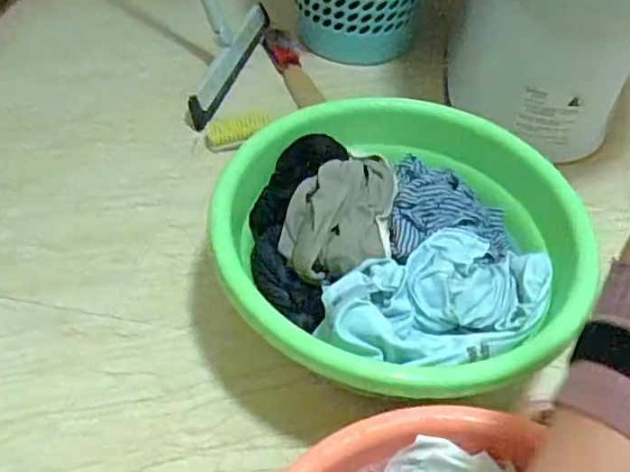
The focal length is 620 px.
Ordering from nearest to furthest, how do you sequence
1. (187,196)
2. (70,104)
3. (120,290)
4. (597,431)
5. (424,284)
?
(597,431), (424,284), (120,290), (187,196), (70,104)

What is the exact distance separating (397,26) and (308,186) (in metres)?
0.418

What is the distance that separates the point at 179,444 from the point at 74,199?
0.349 meters

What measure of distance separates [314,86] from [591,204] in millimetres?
433

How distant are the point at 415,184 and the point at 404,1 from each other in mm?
381

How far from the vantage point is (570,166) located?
2.728 feet

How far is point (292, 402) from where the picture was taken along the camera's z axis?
610mm

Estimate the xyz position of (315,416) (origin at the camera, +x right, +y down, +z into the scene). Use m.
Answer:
(0.000, 0.172, 0.601)

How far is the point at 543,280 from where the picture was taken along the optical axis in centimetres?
57.5

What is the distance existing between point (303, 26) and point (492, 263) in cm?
54.2

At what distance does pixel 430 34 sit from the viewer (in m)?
0.949

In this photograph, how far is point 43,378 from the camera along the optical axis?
2.001 feet

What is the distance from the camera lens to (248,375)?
624mm

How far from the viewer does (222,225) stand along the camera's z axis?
1.906 feet

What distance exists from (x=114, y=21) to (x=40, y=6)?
5.03 inches

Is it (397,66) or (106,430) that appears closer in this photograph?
(106,430)

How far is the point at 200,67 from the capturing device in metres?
0.960

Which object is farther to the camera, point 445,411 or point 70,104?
point 70,104

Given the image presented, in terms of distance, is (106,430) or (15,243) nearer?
(106,430)

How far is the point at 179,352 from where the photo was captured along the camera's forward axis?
0.631 metres

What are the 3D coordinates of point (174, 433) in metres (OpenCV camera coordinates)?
(-0.127, 0.179, 0.578)

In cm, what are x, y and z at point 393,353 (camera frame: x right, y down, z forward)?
(6.7, 10.0, 53.4)

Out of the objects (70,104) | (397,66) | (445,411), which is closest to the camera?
(445,411)
